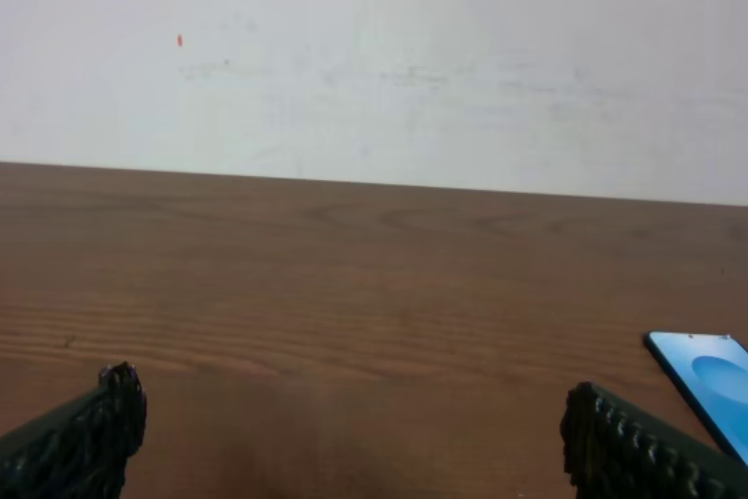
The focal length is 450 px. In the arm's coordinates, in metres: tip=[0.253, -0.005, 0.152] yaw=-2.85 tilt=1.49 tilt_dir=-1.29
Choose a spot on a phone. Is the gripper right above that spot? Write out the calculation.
Phone: pixel (736, 397)
Where the gripper would land: below the image
Offset right in the image ≈ 0.283 m
Offset up in the image ≈ 0.153 m
Image right, in the arm's axes = (cos(yaw), sin(yaw)) = (cos(-2.85), sin(-2.85)) = (-0.958, -0.287)
Image up, in the arm's axes = (-sin(yaw), cos(yaw)) = (0.287, -0.958)
Move = offset right · image right + offset up · image up = 0.283 · (-0.958, -0.287) + 0.153 · (0.287, -0.958) = (-0.227, -0.228) m
New position = tip + move = (0.253, -0.005) + (-0.227, -0.228) = (0.026, -0.233) m
Distance to move = √((-0.227)² + (-0.228)²) = 0.322 m
Lined up (within 0.02 m)? 0.322 ≥ 0.02, so no
